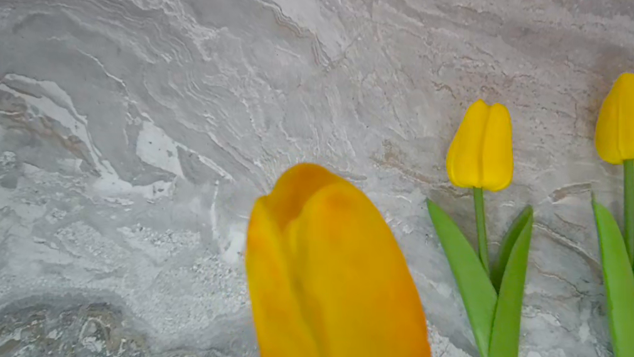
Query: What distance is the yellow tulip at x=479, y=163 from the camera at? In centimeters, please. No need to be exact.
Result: Approximately 21 cm.
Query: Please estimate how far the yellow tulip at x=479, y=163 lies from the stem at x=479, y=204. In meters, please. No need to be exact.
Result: Approximately 0.02 m.
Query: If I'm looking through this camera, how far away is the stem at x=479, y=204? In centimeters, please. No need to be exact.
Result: Approximately 22 cm.
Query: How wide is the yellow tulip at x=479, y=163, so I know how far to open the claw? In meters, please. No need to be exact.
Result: Approximately 0.03 m.
